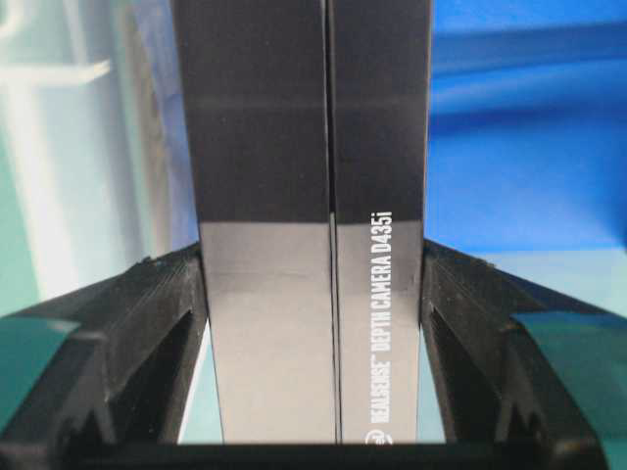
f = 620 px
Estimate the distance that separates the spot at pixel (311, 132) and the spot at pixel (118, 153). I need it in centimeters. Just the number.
4.6

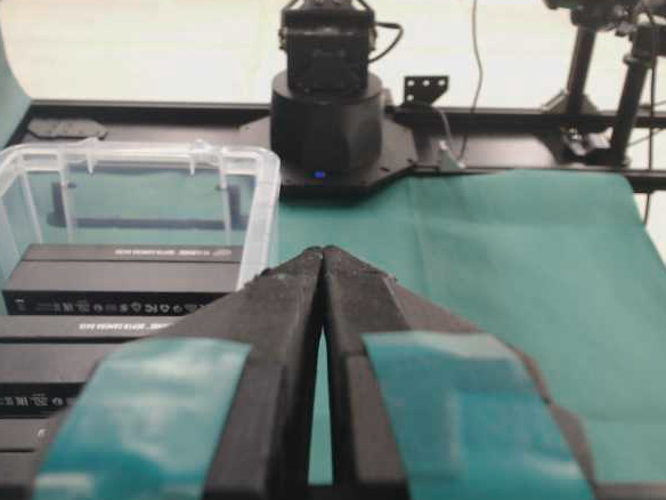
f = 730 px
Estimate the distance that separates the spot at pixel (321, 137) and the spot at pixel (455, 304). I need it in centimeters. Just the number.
24.0

